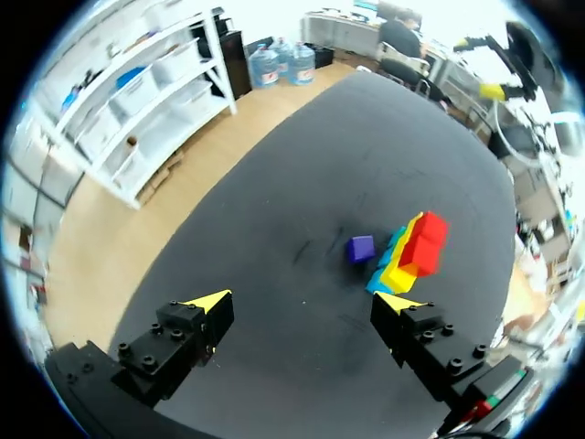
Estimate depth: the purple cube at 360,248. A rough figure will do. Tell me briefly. 10 in.
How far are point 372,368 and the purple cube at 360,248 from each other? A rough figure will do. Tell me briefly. Straight line: 7 in.
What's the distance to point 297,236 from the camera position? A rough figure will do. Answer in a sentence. Its depth is about 11 in.
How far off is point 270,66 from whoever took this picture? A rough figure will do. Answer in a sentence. Its depth is about 49 in.
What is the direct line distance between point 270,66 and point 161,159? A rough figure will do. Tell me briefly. Roughly 46 in in a straight line.
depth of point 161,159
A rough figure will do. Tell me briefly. Maybe 40 in.
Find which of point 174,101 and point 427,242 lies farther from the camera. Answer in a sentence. It would be point 174,101.
